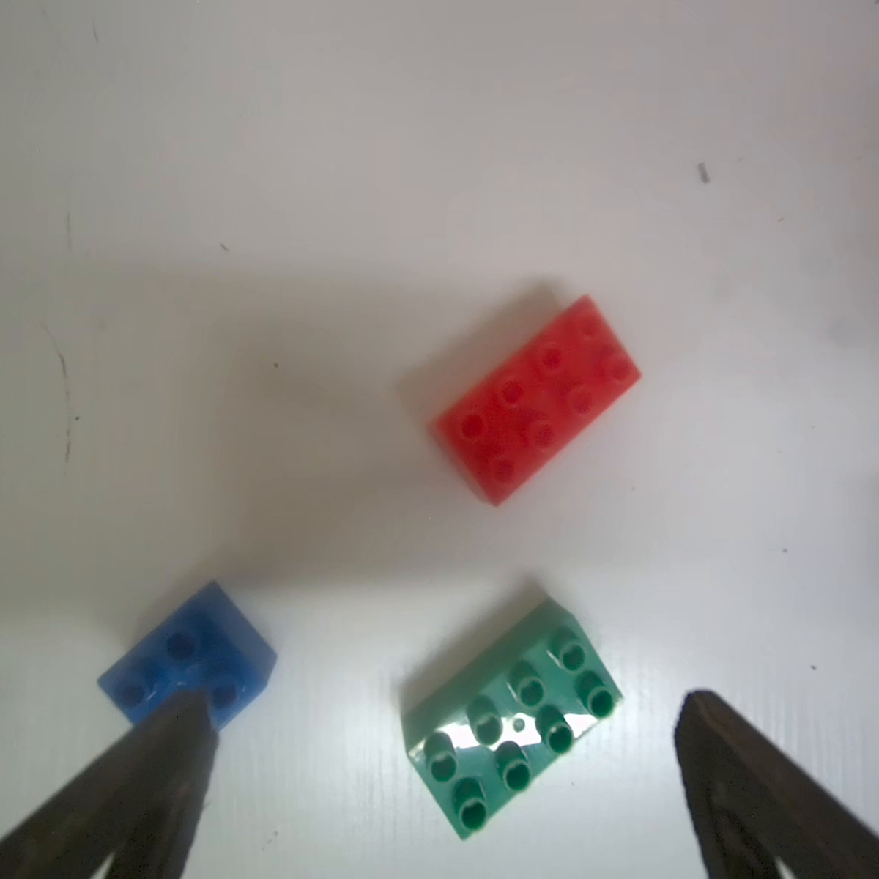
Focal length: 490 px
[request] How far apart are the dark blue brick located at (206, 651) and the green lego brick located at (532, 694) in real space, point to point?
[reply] about 95 mm
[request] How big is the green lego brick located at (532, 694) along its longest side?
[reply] about 61 mm
